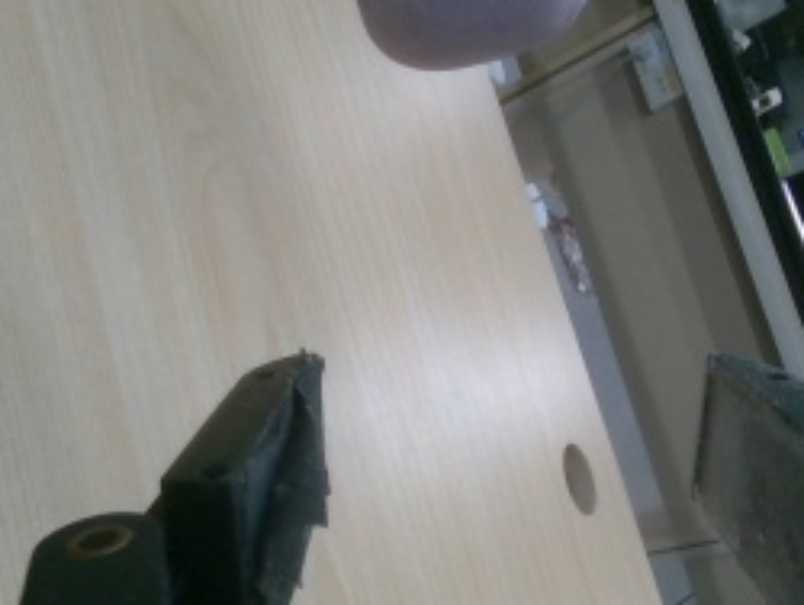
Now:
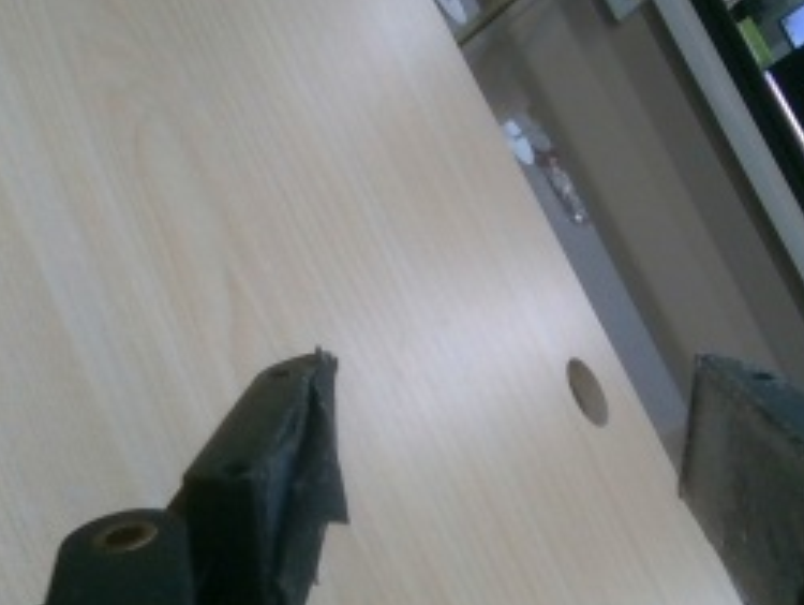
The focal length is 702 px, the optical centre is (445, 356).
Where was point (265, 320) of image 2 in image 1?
hidden
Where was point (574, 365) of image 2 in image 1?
[570, 450]
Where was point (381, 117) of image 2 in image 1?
[427, 185]
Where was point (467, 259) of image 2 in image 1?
[487, 333]
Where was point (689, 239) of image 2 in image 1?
[687, 328]
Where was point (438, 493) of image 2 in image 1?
[430, 567]
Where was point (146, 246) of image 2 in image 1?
[199, 290]
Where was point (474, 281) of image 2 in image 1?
[490, 356]
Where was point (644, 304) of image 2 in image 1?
[634, 383]
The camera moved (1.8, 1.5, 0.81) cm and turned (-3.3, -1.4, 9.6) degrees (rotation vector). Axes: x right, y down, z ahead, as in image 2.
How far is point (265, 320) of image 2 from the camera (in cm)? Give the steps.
Match in image 1: hidden, so can't triangulate
Depth by eye ≈ 27.3 cm
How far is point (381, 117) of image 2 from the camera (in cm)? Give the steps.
Match in image 1: (427, 185)
Lens distortion: small
Without the rotation = (427, 185) rotated by (3.3, 1.4, -9.6) degrees = (412, 146)
Parallax in x = 412 − 381 = 31 px
Pixels from centre = 412 − 445 = -33 px
Depth = (focal length × move right − pixels from centre × move ahead) / parallax = (702 × 1.8 − (-33) × 0.81) / 31 = (1263.6 − (-26.73)) / 31 = 1290.33 / 31 = 41.6 cm
